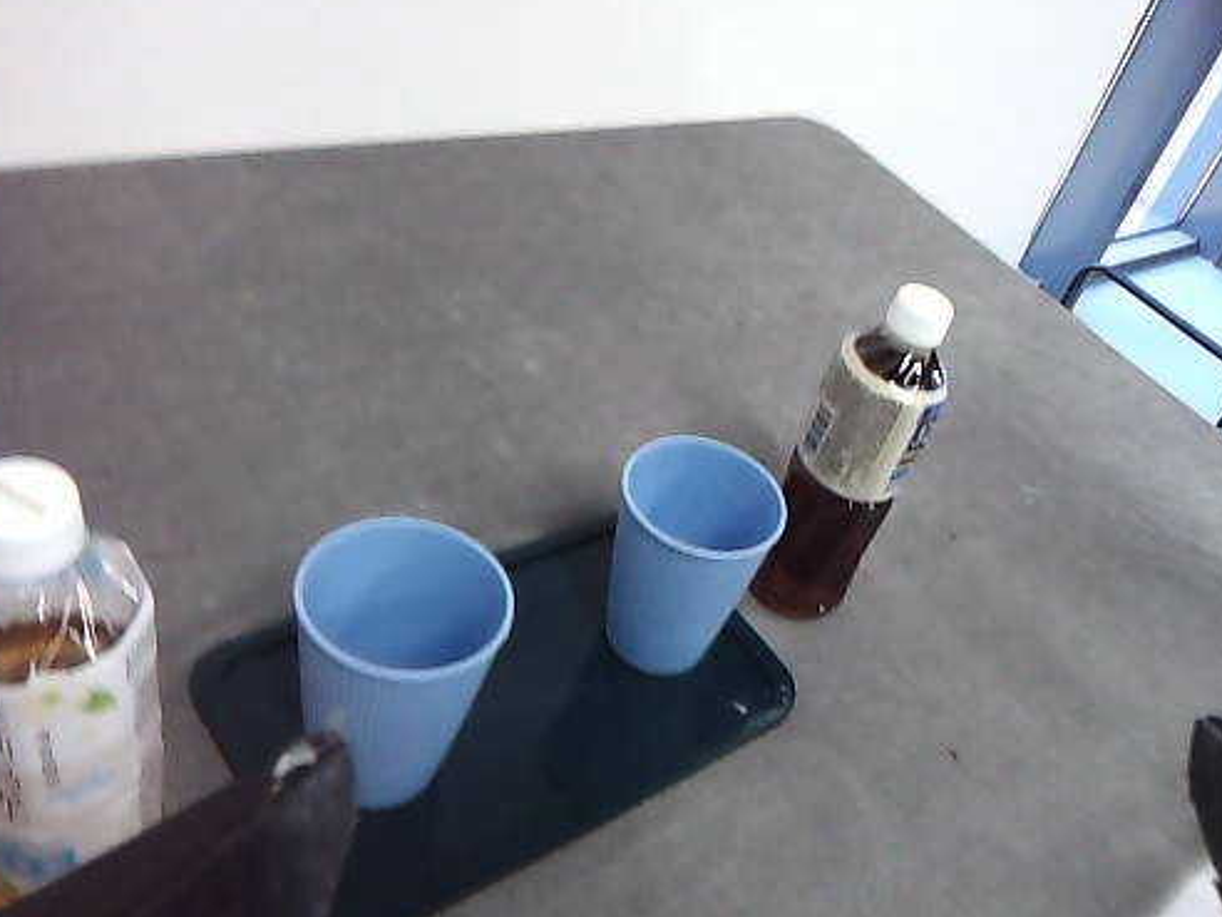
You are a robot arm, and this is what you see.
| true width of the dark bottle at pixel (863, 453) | 2 in |
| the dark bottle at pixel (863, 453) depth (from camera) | 23 in |
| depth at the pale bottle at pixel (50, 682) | 12 in |
